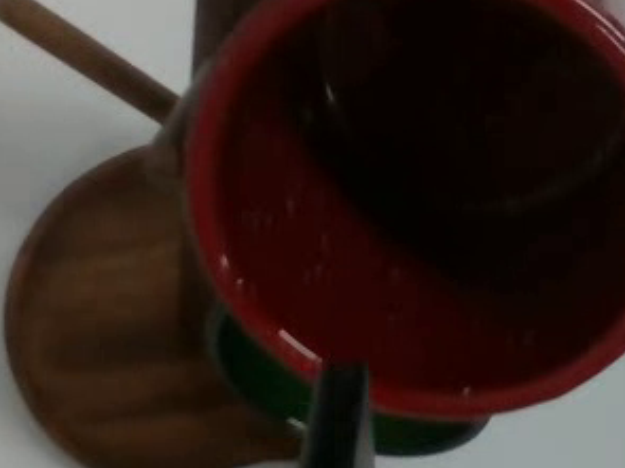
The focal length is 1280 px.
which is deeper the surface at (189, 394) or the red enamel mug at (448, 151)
The farther one is the surface at (189, 394).
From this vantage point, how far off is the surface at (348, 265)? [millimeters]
Roughly 295 mm from the viewpoint.
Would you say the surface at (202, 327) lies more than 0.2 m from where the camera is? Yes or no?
Yes.
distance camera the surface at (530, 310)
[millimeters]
Its depth is about 286 mm.
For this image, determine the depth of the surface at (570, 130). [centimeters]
Around 31.0 cm.
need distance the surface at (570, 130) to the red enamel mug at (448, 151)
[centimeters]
About 3.2 cm, straight-line.
